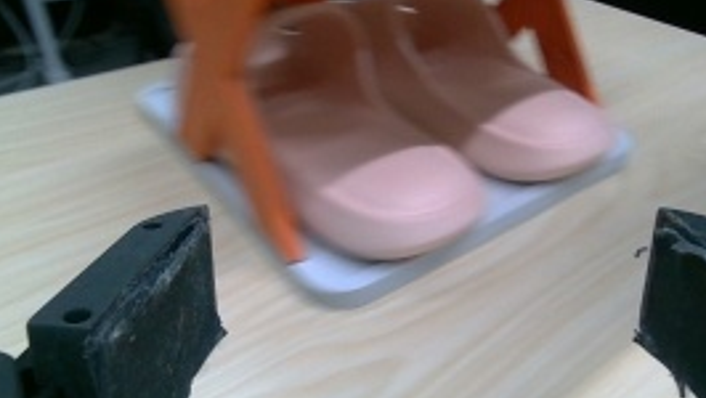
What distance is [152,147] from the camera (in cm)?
38.6

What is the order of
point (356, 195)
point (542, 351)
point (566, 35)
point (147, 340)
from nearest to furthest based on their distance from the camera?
point (147, 340), point (542, 351), point (356, 195), point (566, 35)

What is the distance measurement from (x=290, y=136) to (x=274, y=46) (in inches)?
2.43

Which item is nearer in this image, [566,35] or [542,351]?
[542,351]

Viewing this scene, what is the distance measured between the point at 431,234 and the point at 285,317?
0.077 meters

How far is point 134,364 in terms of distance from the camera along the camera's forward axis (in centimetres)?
7.3

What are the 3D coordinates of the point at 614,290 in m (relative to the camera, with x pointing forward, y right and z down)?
(0.273, 0.127, 0.045)

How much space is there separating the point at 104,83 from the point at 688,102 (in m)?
0.457

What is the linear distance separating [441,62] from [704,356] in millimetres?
324

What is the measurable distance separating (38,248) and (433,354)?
21.1 centimetres

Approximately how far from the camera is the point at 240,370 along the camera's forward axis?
0.240 meters

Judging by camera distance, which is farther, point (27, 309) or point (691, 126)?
point (691, 126)

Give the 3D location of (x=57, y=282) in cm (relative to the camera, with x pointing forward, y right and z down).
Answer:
(28.4, -14.3, 4.1)

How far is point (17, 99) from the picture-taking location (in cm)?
44.5

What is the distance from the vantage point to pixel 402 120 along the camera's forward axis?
33.0 cm

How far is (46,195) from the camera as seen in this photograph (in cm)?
34.3

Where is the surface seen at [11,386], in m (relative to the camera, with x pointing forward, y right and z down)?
(0.063, -0.036, 0.020)

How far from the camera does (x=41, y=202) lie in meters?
0.336

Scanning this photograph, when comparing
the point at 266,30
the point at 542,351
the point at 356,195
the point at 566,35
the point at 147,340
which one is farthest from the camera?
the point at 566,35

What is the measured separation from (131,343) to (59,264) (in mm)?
253

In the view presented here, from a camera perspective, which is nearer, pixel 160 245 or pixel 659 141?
pixel 160 245

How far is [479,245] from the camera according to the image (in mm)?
299

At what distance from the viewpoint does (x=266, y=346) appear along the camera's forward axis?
249mm
